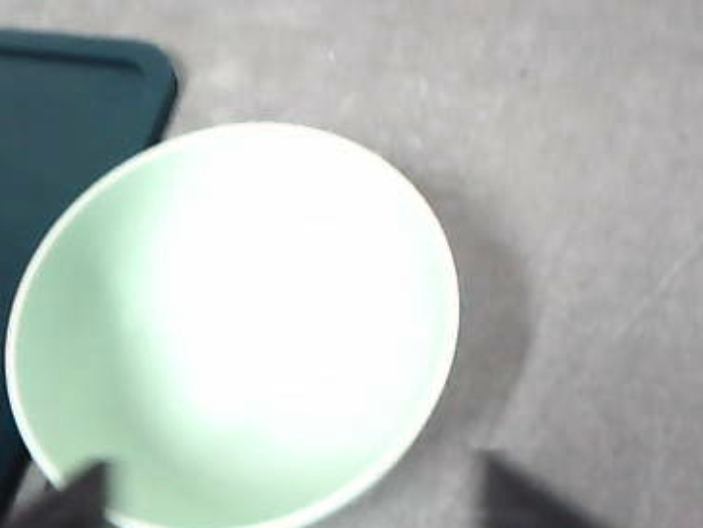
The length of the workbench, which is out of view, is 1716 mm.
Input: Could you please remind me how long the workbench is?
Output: It is 1716 mm long.
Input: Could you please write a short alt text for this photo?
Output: A pale green bowl on a grey surface beside a dark teal object.
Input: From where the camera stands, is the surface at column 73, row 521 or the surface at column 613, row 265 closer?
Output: surface at column 73, row 521
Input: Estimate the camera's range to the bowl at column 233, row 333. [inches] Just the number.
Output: 12.3
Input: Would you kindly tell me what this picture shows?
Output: The picture shows a brightly lit, light green bowl seen from above on a grey surface, with a dark, flat, round-cornered object to its left and blurry gripper tips at the bottom edge.
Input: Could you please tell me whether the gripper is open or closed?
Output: The gripper is open, with its two tips well apart.
